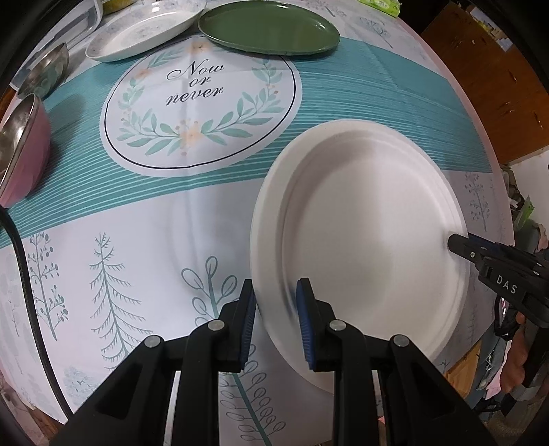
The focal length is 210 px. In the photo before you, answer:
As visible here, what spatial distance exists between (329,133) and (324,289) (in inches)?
4.43

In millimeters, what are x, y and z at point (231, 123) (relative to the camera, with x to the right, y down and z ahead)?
(-33, -87, 151)

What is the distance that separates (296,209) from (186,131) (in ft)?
0.350

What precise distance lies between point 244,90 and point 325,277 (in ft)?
0.562

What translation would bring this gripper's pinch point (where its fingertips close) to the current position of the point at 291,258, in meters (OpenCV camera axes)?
(0.012, -0.018, 0.004)

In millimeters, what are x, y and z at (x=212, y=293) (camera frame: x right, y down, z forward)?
(-41, 41, 133)

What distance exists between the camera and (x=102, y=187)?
0.128 metres

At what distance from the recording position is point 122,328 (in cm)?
11.8

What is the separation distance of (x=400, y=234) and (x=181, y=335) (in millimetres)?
192

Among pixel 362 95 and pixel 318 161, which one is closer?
pixel 318 161

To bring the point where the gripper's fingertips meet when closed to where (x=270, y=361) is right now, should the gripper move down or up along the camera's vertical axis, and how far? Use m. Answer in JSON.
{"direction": "down", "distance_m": 0.058}

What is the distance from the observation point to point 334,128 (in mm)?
143

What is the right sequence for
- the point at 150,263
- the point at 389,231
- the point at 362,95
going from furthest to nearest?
the point at 362,95
the point at 389,231
the point at 150,263

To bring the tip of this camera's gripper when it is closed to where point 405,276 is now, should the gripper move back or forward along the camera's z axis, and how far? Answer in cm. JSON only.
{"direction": "forward", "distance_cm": 2.4}

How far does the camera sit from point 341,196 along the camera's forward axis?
0.502 feet

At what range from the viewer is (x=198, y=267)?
134 mm

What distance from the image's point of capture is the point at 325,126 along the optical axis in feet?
0.466

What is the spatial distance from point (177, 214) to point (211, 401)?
0.396ft

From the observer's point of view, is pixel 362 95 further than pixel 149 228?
Yes

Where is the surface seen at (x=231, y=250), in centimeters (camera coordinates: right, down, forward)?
(-2.8, 1.2, 13.9)

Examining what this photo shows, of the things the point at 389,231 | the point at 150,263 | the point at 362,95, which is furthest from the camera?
the point at 362,95

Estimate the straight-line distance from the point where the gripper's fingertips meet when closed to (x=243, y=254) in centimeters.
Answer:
3.0

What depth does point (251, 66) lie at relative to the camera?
163 millimetres

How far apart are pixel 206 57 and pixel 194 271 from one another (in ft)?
0.701

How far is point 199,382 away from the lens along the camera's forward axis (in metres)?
0.048

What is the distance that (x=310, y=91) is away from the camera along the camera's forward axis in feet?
0.552
